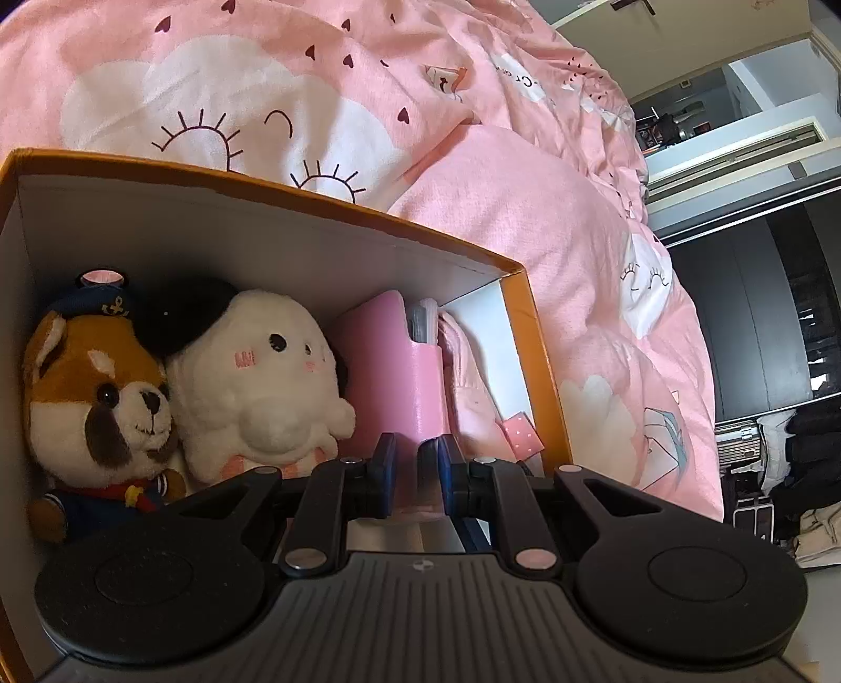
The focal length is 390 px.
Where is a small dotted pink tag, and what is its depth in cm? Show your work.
Position in the image: (520, 430)
Endpoints: (512, 416), (531, 458)
Size in the image = √((531 - 512)² + (458 - 416)²) = 46 px
Real size ≈ 2.2 cm
Distance from the camera = focal length × real size / size in the image = 390 × 2.2 / 46 = 18.7 cm
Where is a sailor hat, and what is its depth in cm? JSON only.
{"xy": [93, 302], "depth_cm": 9.9}
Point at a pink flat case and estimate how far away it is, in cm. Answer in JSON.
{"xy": [389, 368], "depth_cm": 16.3}
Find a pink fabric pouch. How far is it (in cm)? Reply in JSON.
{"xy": [467, 379], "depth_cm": 18.3}
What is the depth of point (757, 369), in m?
1.26
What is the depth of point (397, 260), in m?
0.15
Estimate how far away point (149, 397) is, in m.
0.11
